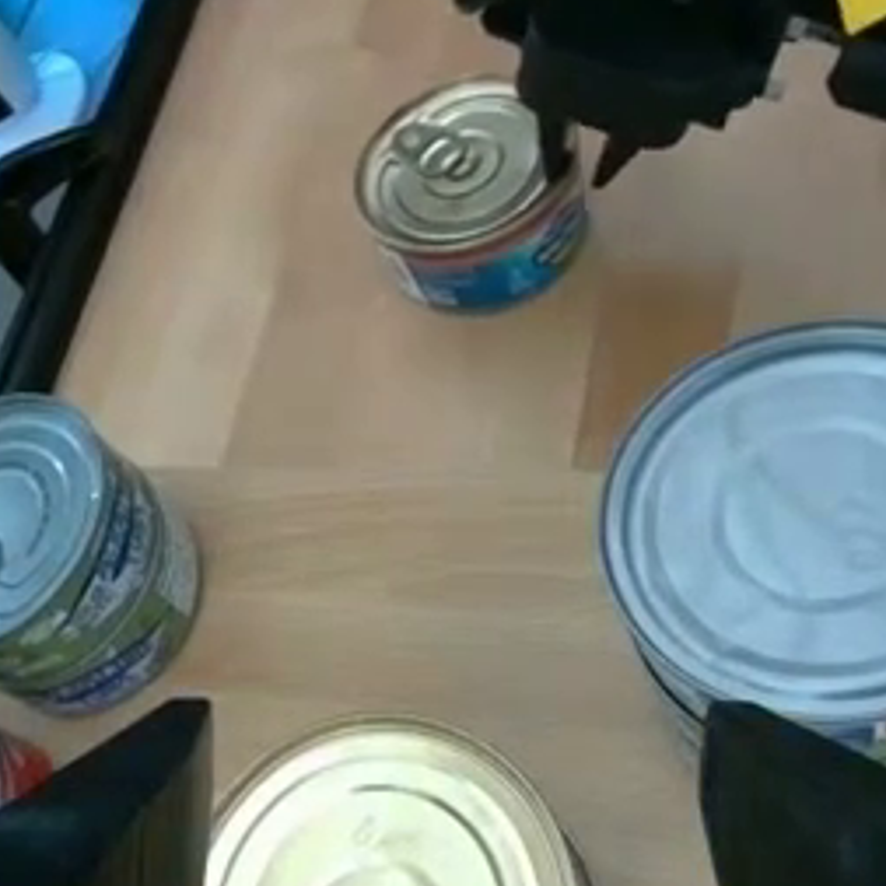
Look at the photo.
Because of the silver lid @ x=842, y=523, which side of the frame is the safe lane, left or right? Answer in JSON.
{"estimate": "left"}
From the point of view of a person staring straight into this camera, is the silver lid toward their left or right? Answer in JSON.
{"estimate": "left"}
